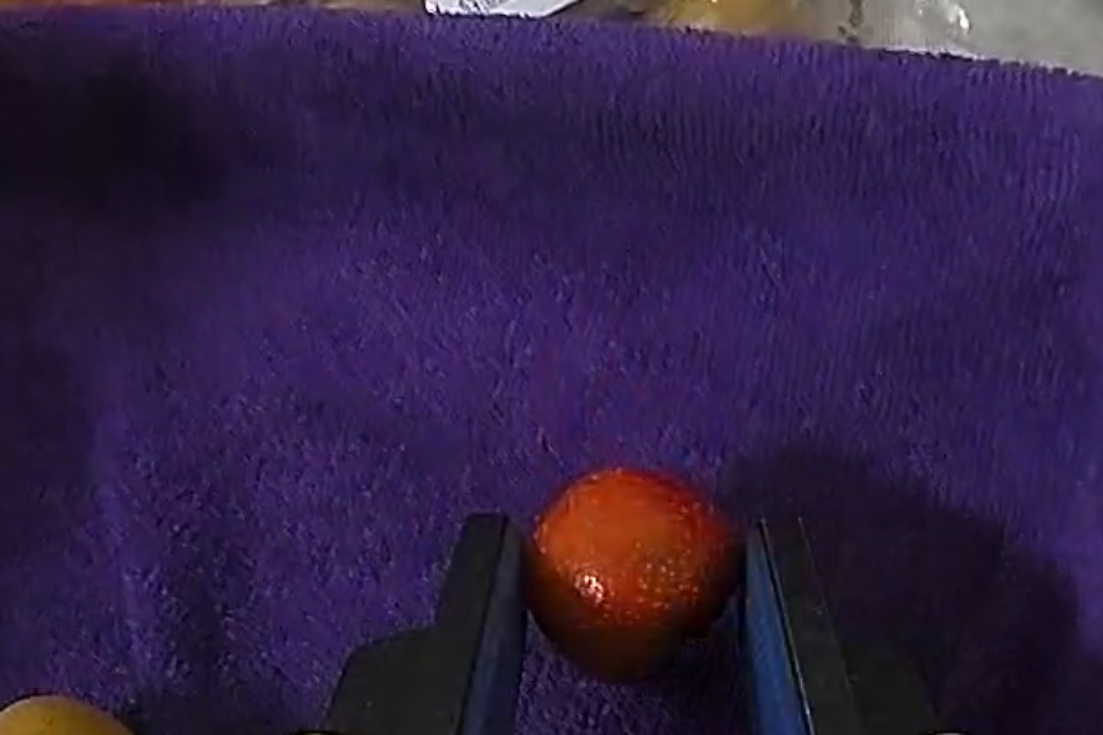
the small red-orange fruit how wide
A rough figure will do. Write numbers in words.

Two centimetres

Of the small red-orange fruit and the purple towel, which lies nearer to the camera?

The small red-orange fruit

